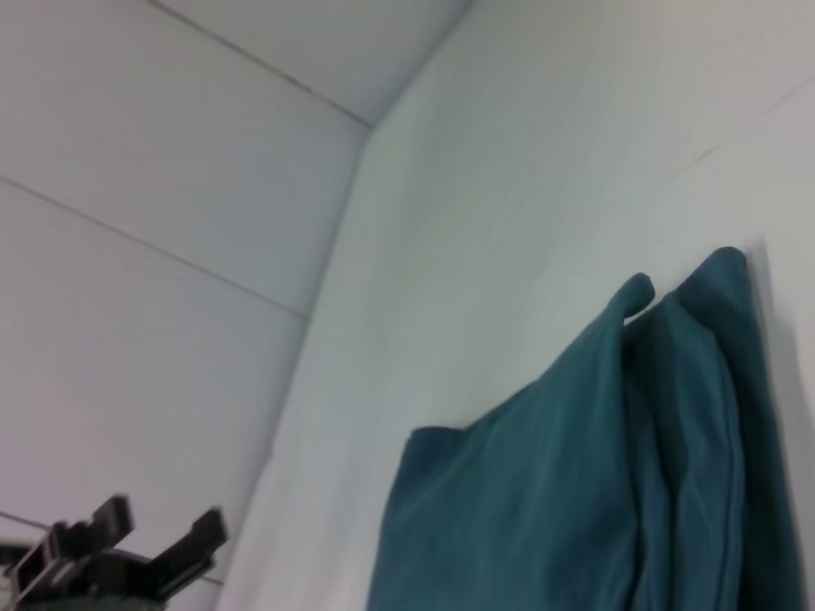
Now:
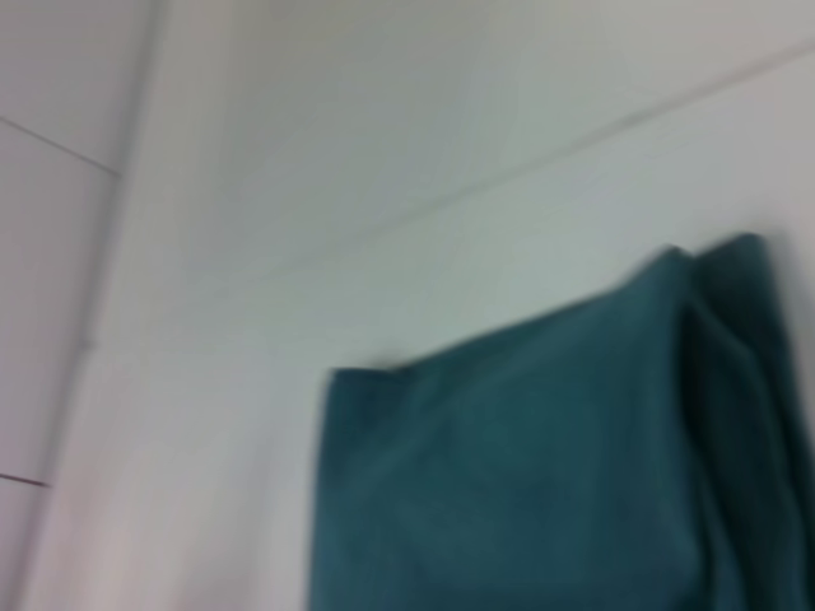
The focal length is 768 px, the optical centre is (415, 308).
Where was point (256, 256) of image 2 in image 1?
[398, 349]
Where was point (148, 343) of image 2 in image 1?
[314, 443]
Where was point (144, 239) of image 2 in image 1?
[317, 360]
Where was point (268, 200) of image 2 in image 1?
[408, 302]
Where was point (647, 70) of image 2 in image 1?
[697, 113]
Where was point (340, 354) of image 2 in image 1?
[458, 411]
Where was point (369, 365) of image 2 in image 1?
[481, 414]
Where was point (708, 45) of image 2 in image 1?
[744, 79]
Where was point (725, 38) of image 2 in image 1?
[757, 70]
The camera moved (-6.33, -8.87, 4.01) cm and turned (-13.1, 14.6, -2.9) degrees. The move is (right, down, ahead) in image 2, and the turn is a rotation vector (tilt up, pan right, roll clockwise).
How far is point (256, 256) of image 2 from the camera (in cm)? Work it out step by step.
Same point in image 1: (398, 349)
Lens distortion: small
Corrected for the turn = (398, 349) rotated by (13.1, -14.6, 2.9) degrees = (197, 163)
Disparity in y = 163 − 256 = -93 px
Pixels from centre = 163 − 308 = -145 px
Depth = (focal length × move down − pixels from centre × move ahead) ÷ disparity = (768 × (-8.87) − (-145) × 4.01) ÷ (-93) = (-6812.16 − (-581.45)) ÷ (-93) = -6230.71 ÷ (-93) = 67.0 cm
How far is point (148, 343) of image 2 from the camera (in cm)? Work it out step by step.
Same point in image 1: (314, 443)
Lens distortion: small
Corrected for the turn = (314, 443) rotated by (13.1, -14.6, 2.9) degrees = (103, 258)
Disparity in y = 258 − 343 = -85 px
Pixels from centre = 258 − 308 = -50 px
Depth = (focal length × move down − pixels from centre × move ahead) ÷ disparity = (768 × (-8.87) − (-50) × 4.01) ÷ (-85) = (-6812.16 − (-200.5)) ÷ (-85) = -6611.66 ÷ (-85) = 77.8 cm
